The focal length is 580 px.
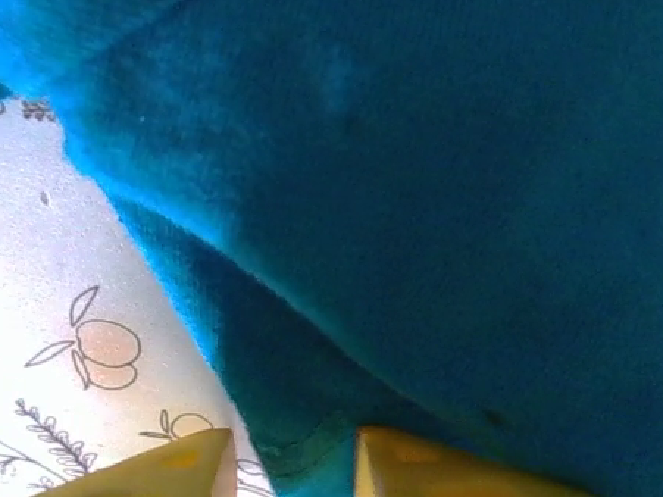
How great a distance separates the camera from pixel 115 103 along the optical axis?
0.059 metres

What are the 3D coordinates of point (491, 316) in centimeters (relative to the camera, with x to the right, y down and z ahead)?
(2.0, 0.9, 7.4)

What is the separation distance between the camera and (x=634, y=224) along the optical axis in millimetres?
72

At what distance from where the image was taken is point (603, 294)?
7.4 cm

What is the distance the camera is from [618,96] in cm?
6.5

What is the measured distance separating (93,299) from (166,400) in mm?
21

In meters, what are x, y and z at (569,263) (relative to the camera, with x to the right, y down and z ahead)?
(0.029, 0.002, 0.072)

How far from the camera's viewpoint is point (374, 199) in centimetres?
6.6

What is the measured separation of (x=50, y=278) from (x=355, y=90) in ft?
0.157

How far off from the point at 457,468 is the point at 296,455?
2.4cm

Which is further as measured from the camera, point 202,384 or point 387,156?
point 202,384

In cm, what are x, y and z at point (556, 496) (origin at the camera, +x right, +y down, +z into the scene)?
(2.6, 2.9, 7.0)

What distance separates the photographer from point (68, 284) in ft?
0.249

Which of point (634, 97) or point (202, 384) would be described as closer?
point (634, 97)

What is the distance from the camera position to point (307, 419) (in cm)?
8.2

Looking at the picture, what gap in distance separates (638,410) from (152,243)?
0.222 ft

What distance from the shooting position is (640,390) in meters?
0.079

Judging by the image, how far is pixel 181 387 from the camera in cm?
8.6
